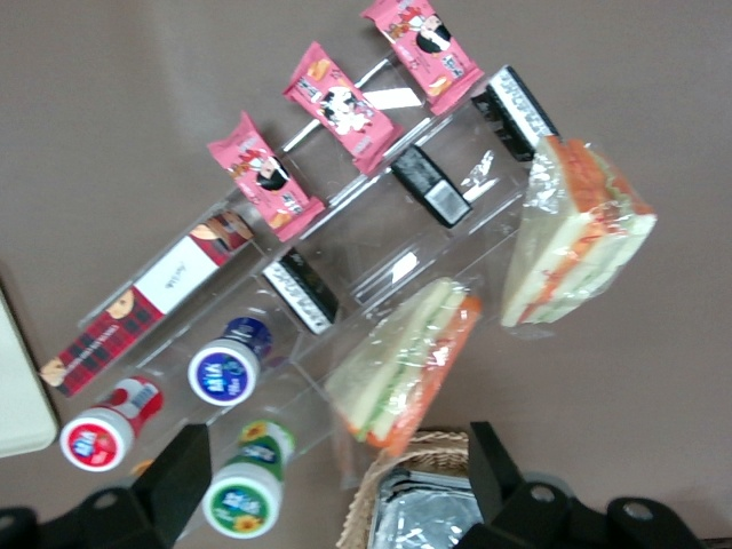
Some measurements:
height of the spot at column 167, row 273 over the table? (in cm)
11.0

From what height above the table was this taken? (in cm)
50.2

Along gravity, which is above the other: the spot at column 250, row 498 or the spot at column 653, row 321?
spot at column 250, row 498

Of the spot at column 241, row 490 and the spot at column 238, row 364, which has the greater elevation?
spot at column 241, row 490

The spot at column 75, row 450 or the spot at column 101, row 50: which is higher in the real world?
spot at column 75, row 450

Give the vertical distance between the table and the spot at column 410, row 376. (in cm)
21.8

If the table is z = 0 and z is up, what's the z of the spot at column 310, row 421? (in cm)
1.8

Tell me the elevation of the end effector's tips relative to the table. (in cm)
36.4

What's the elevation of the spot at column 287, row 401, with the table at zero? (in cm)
1.9

